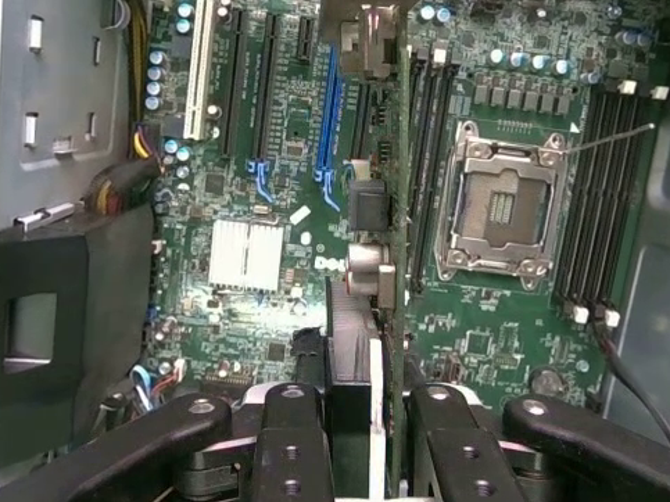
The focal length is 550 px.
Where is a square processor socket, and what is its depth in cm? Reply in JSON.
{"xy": [497, 223], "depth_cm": 34.9}
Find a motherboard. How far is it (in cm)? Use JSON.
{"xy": [537, 61], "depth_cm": 33.1}
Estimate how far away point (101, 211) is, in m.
0.278
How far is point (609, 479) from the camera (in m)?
0.089
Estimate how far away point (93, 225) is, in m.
0.250
